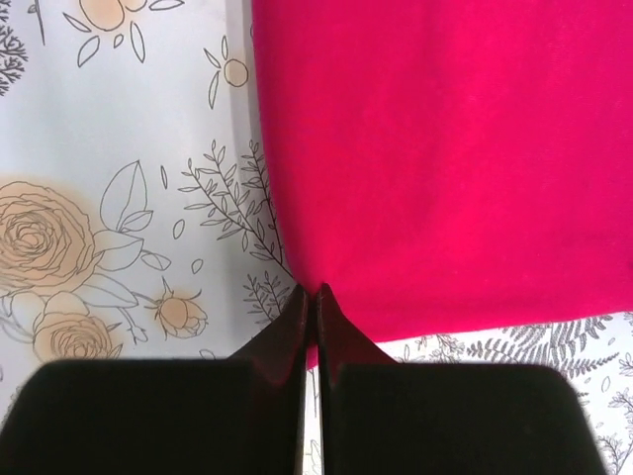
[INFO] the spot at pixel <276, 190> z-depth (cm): 14
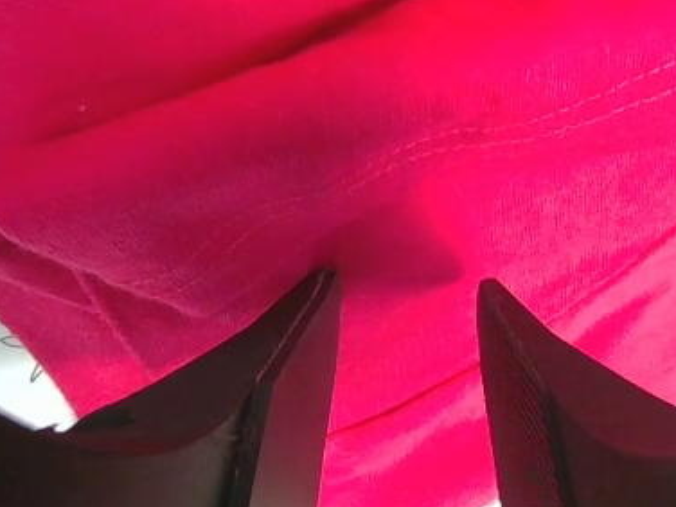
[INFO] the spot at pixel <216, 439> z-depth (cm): 7
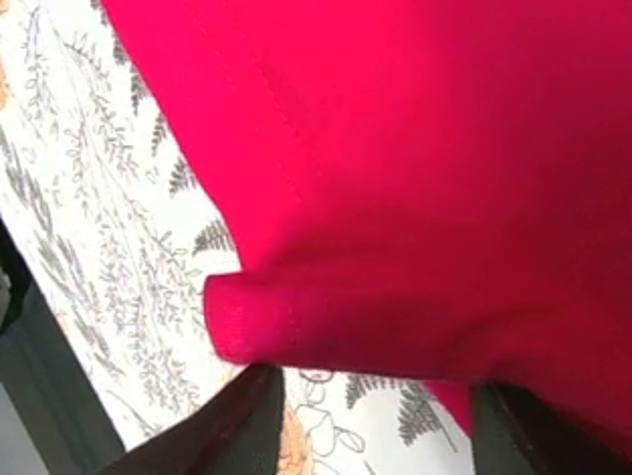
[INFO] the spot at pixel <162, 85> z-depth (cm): 16
